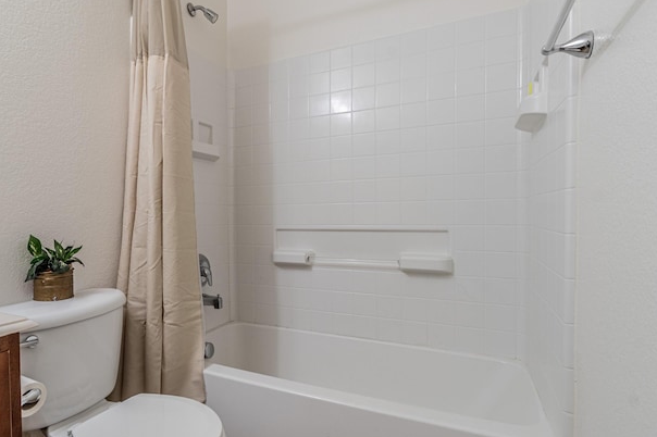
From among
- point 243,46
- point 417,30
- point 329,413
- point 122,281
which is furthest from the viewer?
point 243,46

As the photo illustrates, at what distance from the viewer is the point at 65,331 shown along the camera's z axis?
3.38 feet

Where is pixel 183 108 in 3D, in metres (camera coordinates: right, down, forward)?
(-0.59, -0.45, 1.43)

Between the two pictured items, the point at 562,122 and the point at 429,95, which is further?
the point at 429,95

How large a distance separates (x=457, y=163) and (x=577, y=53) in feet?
2.74

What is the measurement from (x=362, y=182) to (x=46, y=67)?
132cm

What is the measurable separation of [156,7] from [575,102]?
1.52 m

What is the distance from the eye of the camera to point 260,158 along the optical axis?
2.02 m

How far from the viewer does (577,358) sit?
86 cm

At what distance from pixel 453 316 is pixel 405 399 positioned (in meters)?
0.45

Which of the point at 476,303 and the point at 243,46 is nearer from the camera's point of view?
the point at 476,303

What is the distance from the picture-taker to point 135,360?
1.36 metres

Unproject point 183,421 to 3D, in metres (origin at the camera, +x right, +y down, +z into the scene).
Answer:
(-0.43, 0.60, 1.03)

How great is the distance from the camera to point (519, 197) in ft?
4.90

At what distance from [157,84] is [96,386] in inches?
43.8

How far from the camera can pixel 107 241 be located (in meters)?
1.41

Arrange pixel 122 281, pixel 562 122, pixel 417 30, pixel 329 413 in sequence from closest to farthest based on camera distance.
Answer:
pixel 562 122, pixel 329 413, pixel 122 281, pixel 417 30

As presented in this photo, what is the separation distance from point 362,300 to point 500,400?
72 centimetres

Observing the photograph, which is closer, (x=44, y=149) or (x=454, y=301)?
(x=44, y=149)

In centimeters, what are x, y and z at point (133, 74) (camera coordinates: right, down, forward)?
(-81, -60, 146)

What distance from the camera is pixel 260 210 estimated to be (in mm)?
2027

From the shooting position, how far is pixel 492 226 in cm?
154

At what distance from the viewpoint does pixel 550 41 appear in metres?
0.92
